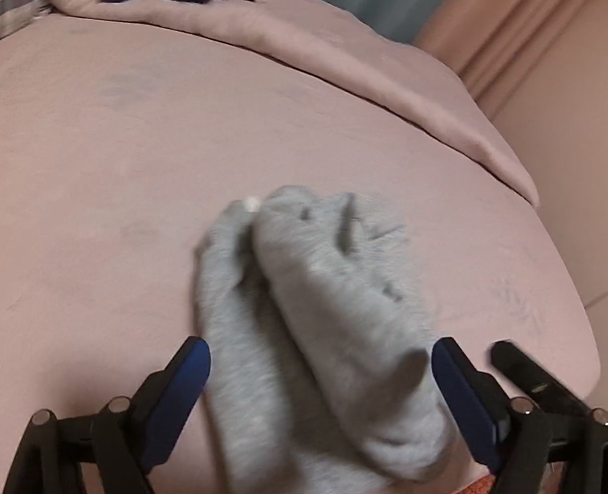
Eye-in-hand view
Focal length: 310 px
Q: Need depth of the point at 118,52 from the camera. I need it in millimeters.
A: 371 mm
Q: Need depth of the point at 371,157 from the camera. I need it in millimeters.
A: 480 mm
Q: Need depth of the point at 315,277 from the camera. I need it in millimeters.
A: 163 mm
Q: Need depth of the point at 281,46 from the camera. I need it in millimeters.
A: 541 mm
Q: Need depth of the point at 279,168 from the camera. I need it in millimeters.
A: 352 mm
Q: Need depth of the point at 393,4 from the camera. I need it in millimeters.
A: 1025 mm
